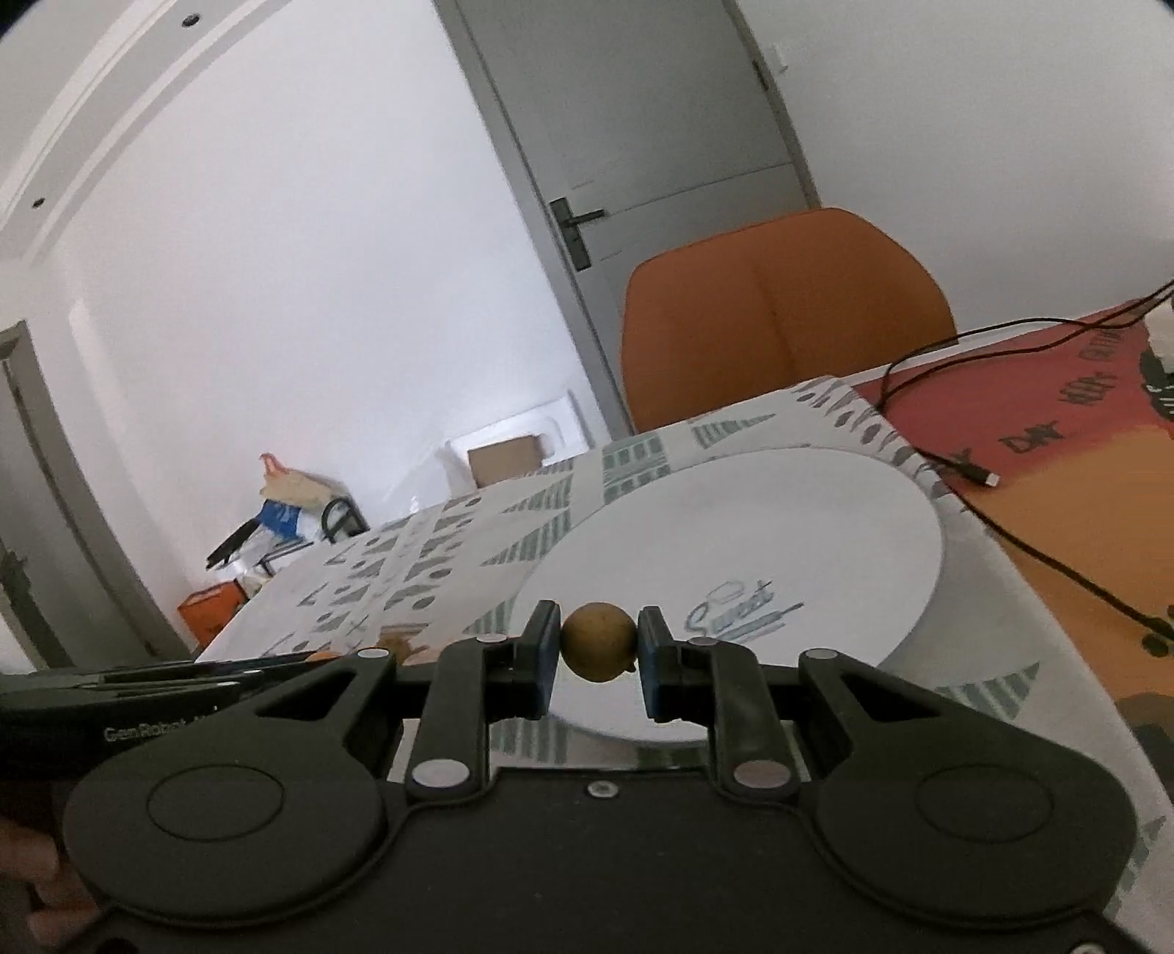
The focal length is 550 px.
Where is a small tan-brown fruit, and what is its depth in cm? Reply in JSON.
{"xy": [599, 641], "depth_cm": 12.1}
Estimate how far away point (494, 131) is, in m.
1.382
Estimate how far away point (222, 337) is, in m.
1.650
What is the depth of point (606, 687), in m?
0.227
